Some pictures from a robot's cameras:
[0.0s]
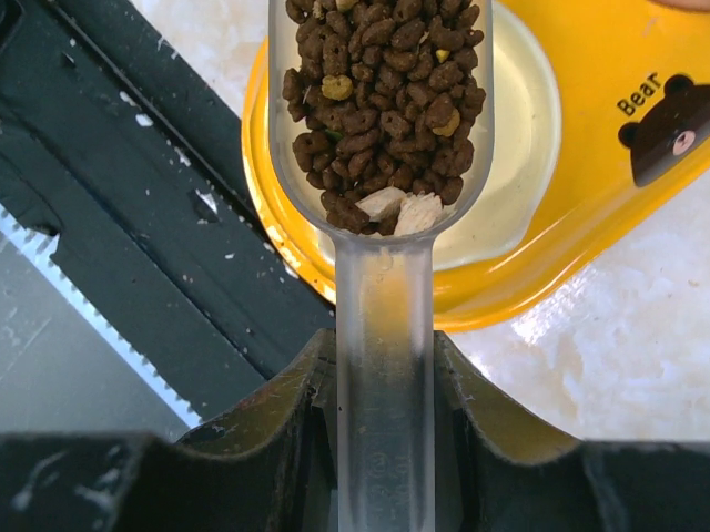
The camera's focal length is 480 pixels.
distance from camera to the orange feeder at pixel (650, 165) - 20.3cm
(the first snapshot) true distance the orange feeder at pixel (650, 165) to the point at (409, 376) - 16.4cm
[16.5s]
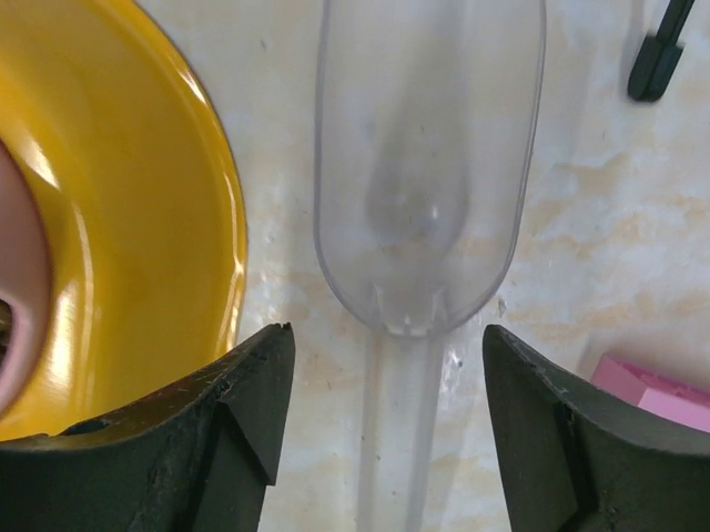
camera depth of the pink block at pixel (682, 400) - 15.5cm
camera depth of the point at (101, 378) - 14.7cm
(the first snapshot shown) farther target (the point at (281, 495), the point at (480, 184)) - the point at (480, 184)
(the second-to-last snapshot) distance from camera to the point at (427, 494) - 11.9cm
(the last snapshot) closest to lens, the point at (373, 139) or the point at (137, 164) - the point at (137, 164)
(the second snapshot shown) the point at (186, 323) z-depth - 16.7cm
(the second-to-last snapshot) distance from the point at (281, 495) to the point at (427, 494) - 7.5cm
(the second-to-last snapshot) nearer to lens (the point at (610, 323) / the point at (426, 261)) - the point at (426, 261)
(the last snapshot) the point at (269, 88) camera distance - 17.1cm
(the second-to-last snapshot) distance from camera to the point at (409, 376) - 11.7cm
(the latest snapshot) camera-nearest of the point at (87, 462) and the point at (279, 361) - the point at (87, 462)
